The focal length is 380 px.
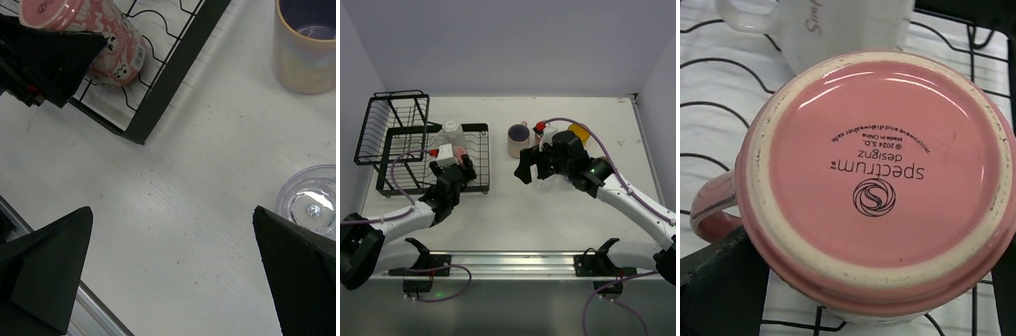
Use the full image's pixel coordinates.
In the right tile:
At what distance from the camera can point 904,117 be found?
11.4 centimetres

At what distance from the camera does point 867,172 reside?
4.22 inches

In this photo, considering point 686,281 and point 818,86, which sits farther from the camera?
point 818,86

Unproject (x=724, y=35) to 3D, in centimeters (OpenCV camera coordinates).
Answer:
(-8.7, -9.5, 28.7)

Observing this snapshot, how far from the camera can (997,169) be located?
0.103 m

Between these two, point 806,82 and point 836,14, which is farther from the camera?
point 836,14

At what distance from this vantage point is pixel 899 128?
0.113 metres

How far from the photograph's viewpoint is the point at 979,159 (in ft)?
0.348

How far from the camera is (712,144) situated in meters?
0.265

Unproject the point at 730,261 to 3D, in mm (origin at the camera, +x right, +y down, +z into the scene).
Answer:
(-33, 27, 112)

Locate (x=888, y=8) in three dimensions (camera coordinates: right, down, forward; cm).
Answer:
(2.2, -8.5, 20.0)

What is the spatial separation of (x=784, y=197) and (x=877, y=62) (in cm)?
5.1

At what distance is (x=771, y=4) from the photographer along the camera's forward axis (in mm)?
293

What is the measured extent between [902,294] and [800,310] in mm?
147

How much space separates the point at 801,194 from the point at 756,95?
7.36 inches

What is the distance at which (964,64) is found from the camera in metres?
0.296

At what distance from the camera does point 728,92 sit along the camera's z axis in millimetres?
274

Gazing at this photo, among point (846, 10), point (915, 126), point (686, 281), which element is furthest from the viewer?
point (846, 10)

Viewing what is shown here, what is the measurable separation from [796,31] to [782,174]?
146 mm

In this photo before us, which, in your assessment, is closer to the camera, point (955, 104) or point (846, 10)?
point (955, 104)

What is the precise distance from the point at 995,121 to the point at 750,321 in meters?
0.099

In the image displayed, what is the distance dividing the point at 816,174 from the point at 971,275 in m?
0.050

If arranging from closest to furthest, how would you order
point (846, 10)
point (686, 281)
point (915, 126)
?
point (686, 281), point (915, 126), point (846, 10)
